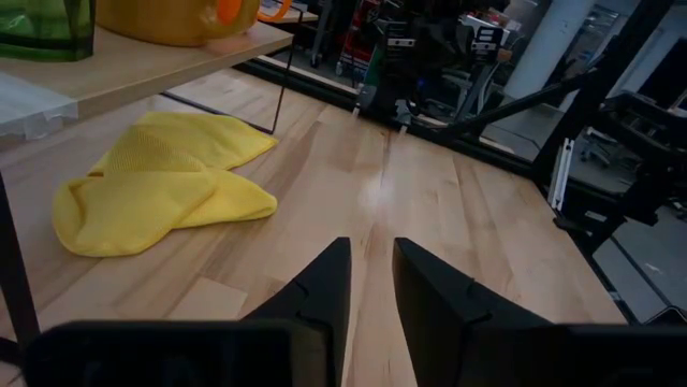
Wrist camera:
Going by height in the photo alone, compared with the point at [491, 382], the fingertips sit higher.
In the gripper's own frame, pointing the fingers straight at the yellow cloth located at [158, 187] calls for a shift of 17.2 cm to the left and 3.8 cm down.
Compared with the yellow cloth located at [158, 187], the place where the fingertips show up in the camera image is lower.
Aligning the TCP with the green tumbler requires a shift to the left.
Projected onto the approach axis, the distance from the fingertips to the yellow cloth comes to 18.5 cm.
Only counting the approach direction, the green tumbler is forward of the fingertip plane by 10.6 cm.
